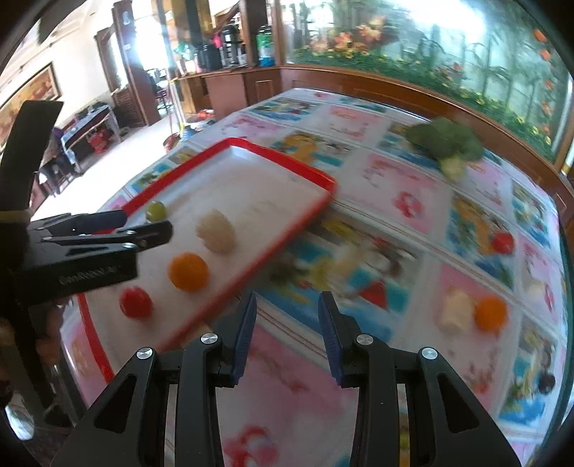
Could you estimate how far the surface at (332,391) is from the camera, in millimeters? about 131 mm
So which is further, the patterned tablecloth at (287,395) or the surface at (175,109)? the surface at (175,109)
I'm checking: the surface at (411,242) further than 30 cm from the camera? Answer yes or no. no
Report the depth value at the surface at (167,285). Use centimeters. about 19 cm
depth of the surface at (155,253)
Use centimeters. about 21 cm
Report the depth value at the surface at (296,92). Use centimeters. about 50 cm
